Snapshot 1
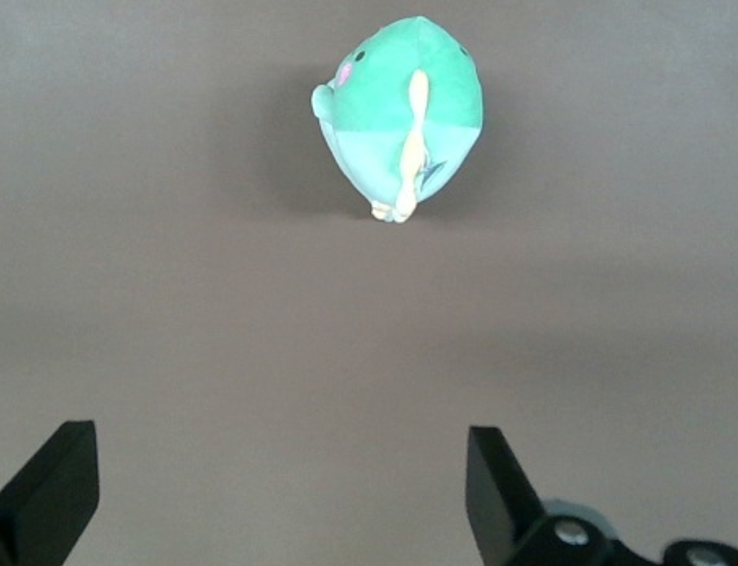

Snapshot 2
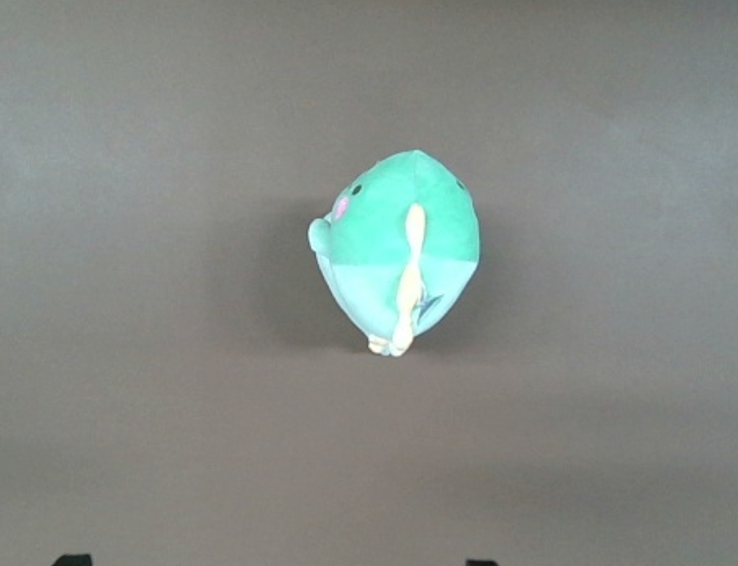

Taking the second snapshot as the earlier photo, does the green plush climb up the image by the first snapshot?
yes
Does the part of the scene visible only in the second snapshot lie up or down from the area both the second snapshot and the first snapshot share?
up
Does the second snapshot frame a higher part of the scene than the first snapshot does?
yes
